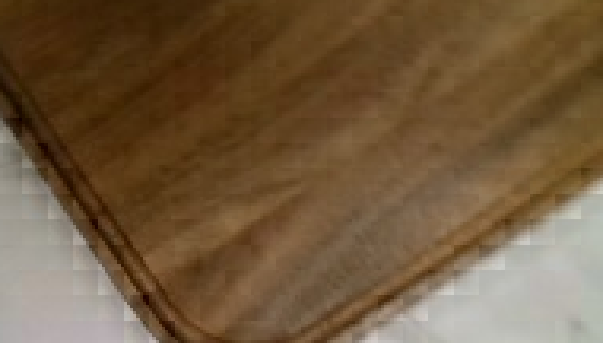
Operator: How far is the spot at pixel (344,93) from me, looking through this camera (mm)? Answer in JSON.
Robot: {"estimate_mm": 419}
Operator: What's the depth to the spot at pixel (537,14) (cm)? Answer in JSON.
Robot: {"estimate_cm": 42.4}
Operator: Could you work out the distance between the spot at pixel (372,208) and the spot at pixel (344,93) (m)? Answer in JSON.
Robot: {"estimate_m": 0.050}
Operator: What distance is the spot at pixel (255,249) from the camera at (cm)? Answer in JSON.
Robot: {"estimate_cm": 41.3}
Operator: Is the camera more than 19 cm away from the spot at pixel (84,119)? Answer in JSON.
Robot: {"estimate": true}
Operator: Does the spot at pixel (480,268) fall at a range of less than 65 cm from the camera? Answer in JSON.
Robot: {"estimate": true}
